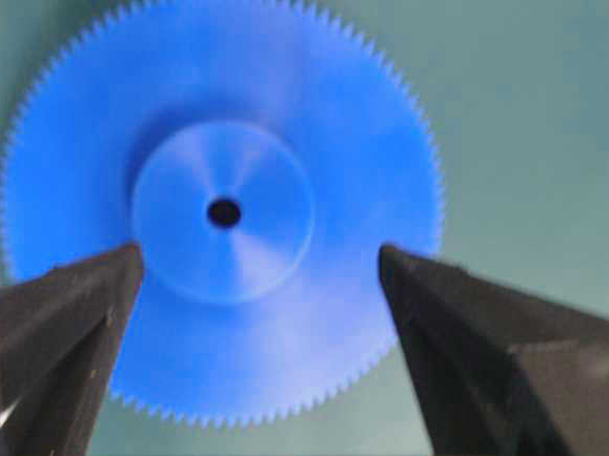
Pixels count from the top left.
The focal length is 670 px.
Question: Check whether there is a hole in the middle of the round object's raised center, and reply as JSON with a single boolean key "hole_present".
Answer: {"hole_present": true}

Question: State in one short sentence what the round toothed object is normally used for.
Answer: It is normally used to transmit rotation to other toothed parts.

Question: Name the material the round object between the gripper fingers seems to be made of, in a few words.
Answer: Smooth, shiny plastic

Question: Camera-wise, the spot at (x=419, y=381) or the spot at (x=270, y=136), which is closer? Tell me briefly.
Answer: Pretty sure it's the spot at (x=419, y=381).

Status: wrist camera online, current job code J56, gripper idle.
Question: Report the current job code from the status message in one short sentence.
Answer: The current job code is J56.

Question: Tell me whether the gear seen at (x=225, y=151) is closer to the camera than the spot at (x=113, y=273). Answer yes or no.
Answer: no

